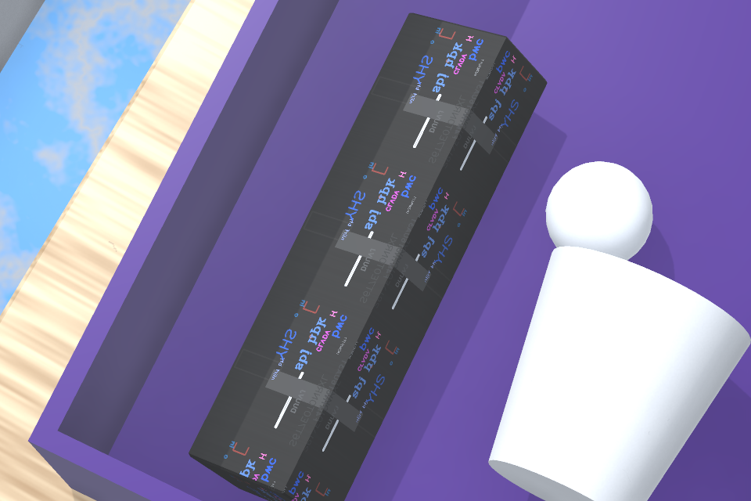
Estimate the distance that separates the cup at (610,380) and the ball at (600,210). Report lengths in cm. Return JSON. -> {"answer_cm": 7.6}
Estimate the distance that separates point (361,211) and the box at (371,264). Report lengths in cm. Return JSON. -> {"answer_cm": 2.3}
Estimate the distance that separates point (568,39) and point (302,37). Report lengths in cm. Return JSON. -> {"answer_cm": 10.9}
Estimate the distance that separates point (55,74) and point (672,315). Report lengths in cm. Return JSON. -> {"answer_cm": 93.8}
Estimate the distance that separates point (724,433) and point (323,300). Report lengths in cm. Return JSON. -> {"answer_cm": 16.1}
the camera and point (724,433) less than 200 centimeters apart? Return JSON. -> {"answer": true}
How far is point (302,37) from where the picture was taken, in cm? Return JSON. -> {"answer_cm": 96.2}
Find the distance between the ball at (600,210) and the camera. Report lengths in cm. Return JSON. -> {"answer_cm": 94.5}
